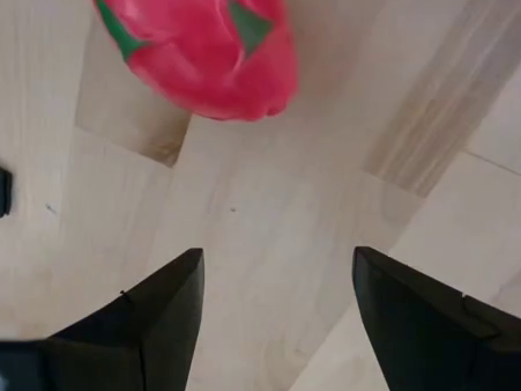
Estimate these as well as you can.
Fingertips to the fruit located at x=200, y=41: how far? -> Close to 0.063 metres.
